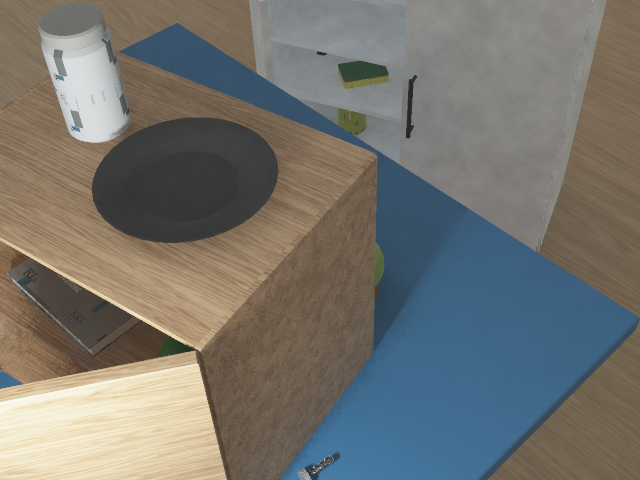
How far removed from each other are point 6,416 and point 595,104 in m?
2.239

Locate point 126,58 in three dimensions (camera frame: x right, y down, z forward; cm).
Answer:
(-21.2, -19.9, 90.8)

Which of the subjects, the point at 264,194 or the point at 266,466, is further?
the point at 266,466

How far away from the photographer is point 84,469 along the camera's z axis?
695 mm

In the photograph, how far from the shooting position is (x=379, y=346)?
3.336 ft

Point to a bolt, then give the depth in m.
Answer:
(314, 469), 0.893 m

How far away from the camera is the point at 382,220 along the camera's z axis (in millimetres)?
1165

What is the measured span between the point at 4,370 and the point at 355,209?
1.656 feet

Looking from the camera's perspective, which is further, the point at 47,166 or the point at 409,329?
the point at 409,329

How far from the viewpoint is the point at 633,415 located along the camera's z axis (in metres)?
1.776

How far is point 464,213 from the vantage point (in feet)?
3.836

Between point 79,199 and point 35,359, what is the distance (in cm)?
34.1

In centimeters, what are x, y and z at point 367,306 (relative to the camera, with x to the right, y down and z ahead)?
(5.3, 7.4, 92.4)

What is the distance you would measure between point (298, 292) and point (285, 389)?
0.391ft

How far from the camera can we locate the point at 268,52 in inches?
62.92

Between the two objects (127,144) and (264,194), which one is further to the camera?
(127,144)

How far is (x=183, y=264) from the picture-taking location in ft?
2.284

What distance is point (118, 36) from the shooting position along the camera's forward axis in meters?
2.860
